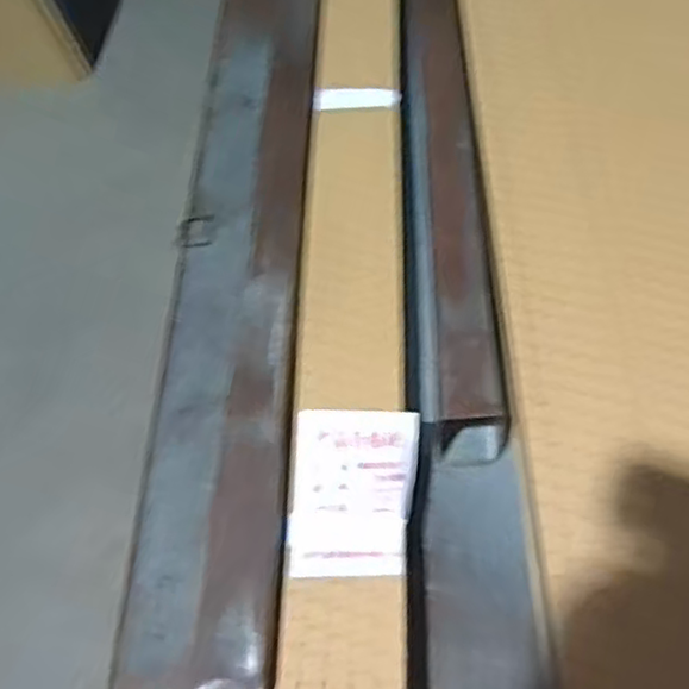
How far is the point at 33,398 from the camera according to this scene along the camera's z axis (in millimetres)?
1615

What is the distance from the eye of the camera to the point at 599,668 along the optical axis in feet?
1.44

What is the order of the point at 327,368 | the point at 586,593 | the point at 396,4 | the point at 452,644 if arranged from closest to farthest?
the point at 586,593
the point at 452,644
the point at 327,368
the point at 396,4

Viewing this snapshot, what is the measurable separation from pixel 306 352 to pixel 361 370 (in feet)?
0.14

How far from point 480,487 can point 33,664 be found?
112.8 cm

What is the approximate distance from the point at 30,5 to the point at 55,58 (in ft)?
0.48

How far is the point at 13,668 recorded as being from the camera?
4.611ft

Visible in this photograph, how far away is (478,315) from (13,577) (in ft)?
3.97

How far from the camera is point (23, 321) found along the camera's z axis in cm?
168.7

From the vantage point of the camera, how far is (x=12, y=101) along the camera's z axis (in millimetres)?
2040

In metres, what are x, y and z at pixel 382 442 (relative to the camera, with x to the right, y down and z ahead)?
(0.025, 0.064, 0.534)

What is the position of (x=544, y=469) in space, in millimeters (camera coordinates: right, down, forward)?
(126, 79, 509)

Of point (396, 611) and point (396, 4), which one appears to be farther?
point (396, 4)

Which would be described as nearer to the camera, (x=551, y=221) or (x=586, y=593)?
(x=586, y=593)

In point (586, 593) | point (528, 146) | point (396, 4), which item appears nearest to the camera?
point (586, 593)

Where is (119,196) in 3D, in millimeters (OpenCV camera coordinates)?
(-515, -341, 1892)

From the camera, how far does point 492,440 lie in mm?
581

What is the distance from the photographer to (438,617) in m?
0.53

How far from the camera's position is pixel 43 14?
2.06 m

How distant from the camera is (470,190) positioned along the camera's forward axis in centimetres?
63.5

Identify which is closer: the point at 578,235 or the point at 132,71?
the point at 578,235

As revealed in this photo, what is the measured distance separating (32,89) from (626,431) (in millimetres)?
1938

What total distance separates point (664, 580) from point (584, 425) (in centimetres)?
10.6
